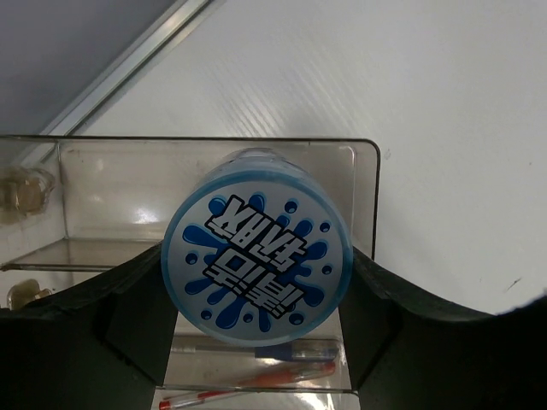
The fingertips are 10.6cm off the tabletop.
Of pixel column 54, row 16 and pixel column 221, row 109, pixel column 221, row 109 is lower.
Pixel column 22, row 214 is 4.3cm above the tabletop.
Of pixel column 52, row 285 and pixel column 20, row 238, pixel column 20, row 238 is higher.
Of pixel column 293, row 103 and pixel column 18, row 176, pixel column 293, row 103 is lower.
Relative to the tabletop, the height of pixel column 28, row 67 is 3.7cm.
